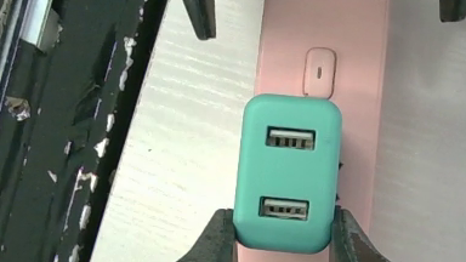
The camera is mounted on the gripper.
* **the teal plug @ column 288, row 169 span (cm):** 3.9
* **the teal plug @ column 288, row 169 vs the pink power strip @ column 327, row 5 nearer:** teal plug
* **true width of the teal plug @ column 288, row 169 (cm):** 2.5
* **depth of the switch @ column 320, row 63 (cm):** 17.5
